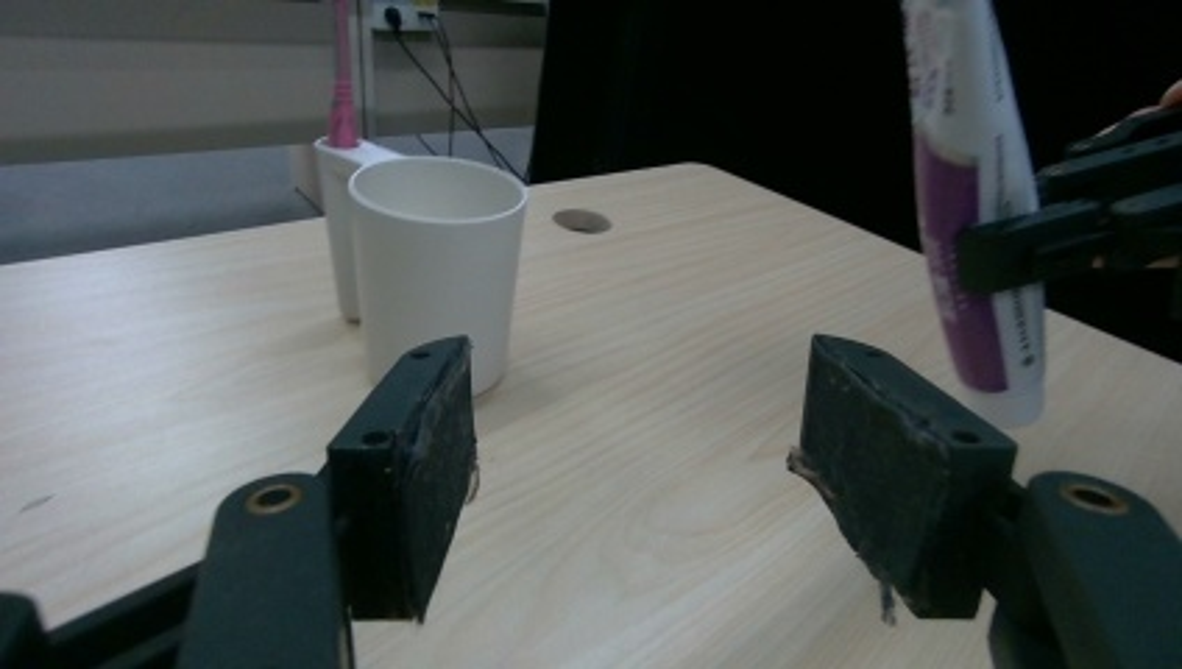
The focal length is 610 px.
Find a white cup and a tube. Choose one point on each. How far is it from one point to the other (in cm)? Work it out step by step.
White cup: at (458, 271), depth ≈ 24.5 cm
Tube: at (974, 174), depth ≈ 18.8 cm
Difference in the image plane ≈ 17.6 cm
Depth difference = 24.5 - 18.8 = 5.7 cm
Total distance = √(difference in the image plane² + depth difference²) = √(17.6² + 5.7²) = 18.5 cm
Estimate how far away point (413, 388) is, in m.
0.08
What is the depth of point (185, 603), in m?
0.06
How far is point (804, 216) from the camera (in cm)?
59.1
